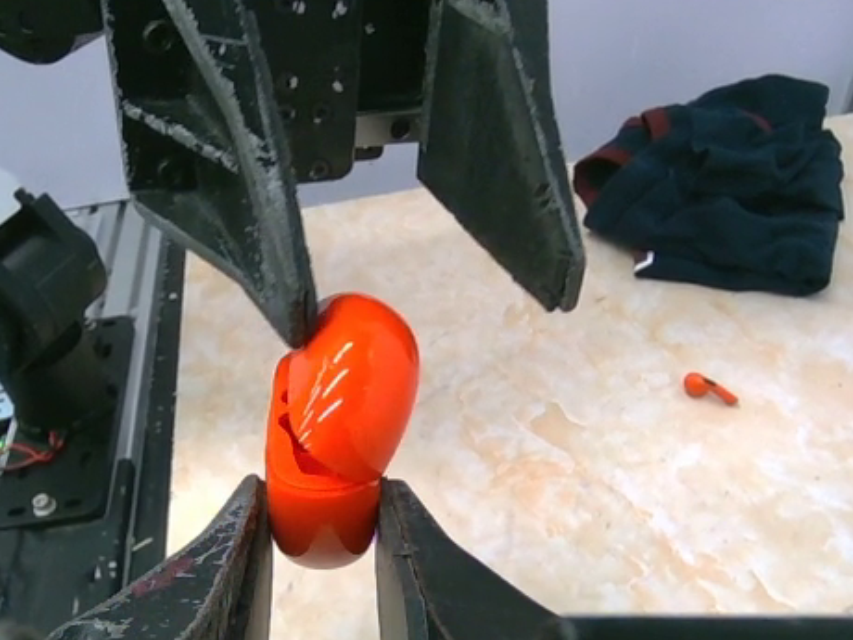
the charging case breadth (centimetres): 2.3
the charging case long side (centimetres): 4.8
